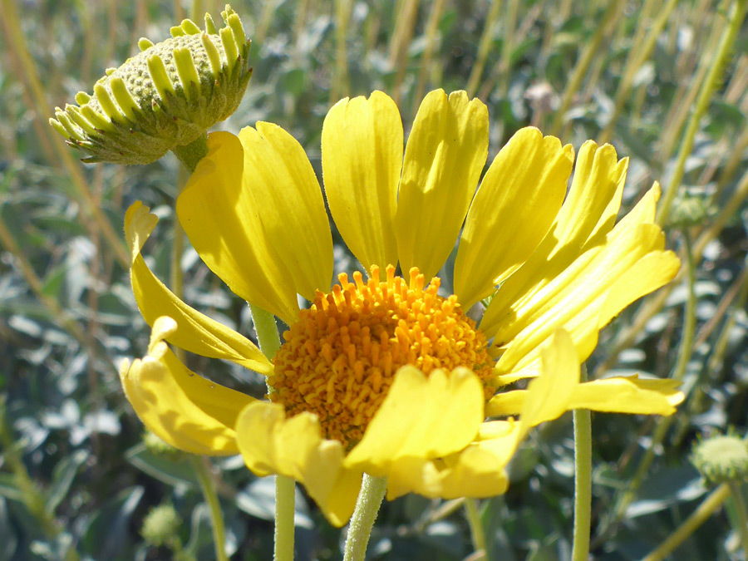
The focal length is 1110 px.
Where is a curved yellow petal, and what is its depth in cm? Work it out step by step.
Location: (605, 397)
Endpoints: (487, 404), (681, 394)
Size in the image = √((681 − 487)² + (404 − 394)²) = 194 px
Physical size ≈ 1.3 cm
Distance = focal length × physical size ÷ size in the image = 1110 × 1.3 ÷ 194 = 7.4 cm
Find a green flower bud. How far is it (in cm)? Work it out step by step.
Location: (160, 94)
Endpoints: (71, 145), (248, 42)
Size in the image = √((248 − 71)² + (145 − 42)²) = 205 px
Physical size ≈ 1.7 cm
Distance = focal length × physical size ÷ size in the image = 1110 × 1.7 ÷ 205 = 9.2 cm
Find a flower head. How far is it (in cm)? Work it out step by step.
Location: (404, 319)
Endpoints: (125, 365), (670, 253)
Size in the image = √((670 − 125)² + (365 − 253)²) = 556 px
Physical size ≈ 4.9 cm
Distance = focal length × physical size ÷ size in the image = 1110 × 4.9 ÷ 556 = 9.8 cm
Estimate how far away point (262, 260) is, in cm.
10.6
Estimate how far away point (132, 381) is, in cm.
7.8
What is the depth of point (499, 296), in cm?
10.6
